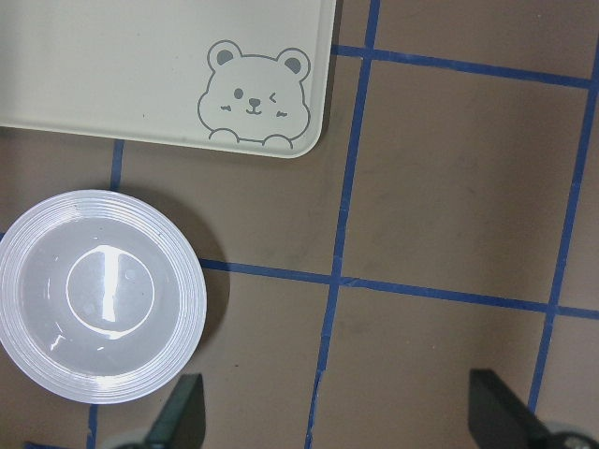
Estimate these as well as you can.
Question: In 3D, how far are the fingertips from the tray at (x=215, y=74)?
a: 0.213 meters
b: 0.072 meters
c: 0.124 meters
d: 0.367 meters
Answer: d

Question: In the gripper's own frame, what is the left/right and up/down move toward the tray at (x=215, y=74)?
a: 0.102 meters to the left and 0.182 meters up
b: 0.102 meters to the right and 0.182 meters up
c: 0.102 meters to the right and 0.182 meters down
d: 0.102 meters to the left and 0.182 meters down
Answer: a

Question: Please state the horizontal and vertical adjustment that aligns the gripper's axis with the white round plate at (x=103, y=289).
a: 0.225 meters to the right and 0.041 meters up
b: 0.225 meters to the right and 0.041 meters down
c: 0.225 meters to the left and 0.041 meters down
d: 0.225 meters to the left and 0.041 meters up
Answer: c

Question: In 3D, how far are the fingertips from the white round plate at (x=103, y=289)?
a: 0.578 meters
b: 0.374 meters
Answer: b

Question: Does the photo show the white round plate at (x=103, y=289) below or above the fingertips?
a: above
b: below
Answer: a

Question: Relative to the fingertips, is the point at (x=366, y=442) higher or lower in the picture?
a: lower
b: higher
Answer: a

